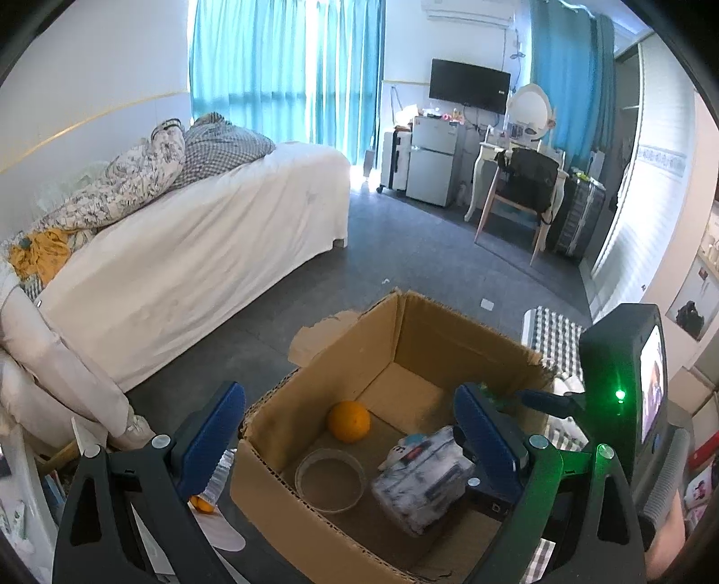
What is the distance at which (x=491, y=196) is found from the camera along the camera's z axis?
1.531 meters

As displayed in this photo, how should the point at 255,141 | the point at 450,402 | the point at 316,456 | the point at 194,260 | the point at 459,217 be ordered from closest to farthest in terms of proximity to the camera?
the point at 316,456, the point at 450,402, the point at 194,260, the point at 255,141, the point at 459,217

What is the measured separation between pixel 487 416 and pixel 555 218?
2399 millimetres

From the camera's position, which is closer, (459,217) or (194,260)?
(194,260)

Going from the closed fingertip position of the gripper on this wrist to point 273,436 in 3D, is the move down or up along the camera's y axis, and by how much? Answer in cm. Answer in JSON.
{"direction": "down", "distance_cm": 9.6}

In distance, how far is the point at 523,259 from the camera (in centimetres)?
167.5

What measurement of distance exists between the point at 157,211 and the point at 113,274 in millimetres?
271

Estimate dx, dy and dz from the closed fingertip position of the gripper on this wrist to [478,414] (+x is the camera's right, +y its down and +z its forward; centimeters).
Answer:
(4.5, 0.2, -4.7)

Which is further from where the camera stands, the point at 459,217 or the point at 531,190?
the point at 459,217

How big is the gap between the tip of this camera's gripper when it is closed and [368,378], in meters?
0.281

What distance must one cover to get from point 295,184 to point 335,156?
12.19 inches

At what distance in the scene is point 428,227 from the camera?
1.926m

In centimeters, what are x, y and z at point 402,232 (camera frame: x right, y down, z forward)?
(37.7, -52.2, 185.6)

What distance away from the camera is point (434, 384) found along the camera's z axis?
16.28 inches

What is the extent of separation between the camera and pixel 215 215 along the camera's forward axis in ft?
2.681

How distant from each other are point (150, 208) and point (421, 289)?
4.192 ft

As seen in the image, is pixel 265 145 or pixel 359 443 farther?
pixel 265 145

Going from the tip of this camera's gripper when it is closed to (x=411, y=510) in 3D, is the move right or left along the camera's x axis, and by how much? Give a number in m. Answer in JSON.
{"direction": "right", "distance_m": 0.060}

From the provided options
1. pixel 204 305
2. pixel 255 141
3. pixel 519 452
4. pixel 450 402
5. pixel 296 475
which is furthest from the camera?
pixel 255 141

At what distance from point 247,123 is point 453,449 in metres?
2.993

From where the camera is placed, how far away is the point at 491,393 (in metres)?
0.344

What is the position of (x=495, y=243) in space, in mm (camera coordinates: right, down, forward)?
(1093, -477, 1810)

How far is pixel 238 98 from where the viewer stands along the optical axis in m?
1.922

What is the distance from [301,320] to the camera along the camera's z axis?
3.902 ft

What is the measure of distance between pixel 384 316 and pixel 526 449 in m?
0.298

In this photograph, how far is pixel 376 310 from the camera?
339mm

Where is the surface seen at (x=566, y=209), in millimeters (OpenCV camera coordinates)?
(1700, -766, 1553)
